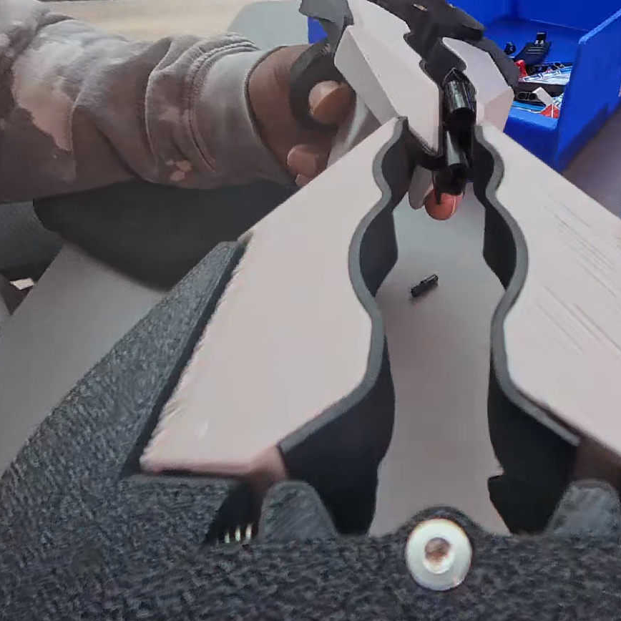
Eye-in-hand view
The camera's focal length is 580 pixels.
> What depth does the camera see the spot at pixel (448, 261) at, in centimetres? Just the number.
32
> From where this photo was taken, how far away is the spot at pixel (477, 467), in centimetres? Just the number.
24
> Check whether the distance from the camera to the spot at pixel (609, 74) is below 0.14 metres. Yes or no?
No
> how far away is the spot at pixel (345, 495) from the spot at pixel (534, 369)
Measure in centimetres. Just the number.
18
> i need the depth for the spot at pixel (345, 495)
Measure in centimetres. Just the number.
24
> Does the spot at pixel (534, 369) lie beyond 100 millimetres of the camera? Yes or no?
No
